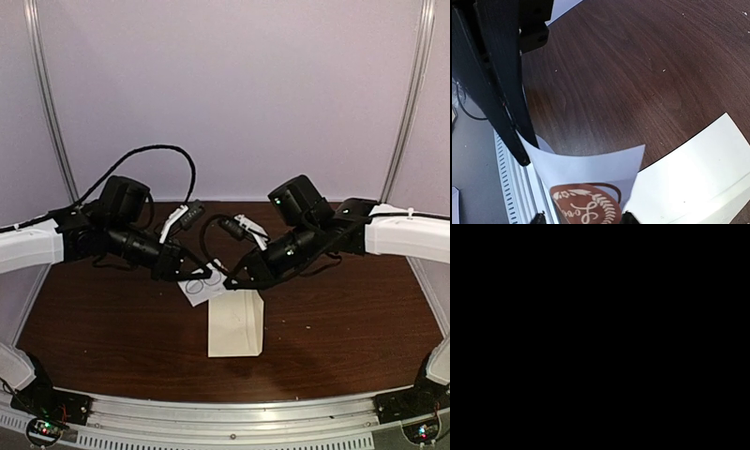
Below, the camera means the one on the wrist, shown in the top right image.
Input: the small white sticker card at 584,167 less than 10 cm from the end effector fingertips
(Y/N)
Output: Y.
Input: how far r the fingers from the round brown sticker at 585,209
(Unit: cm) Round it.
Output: 4 cm.
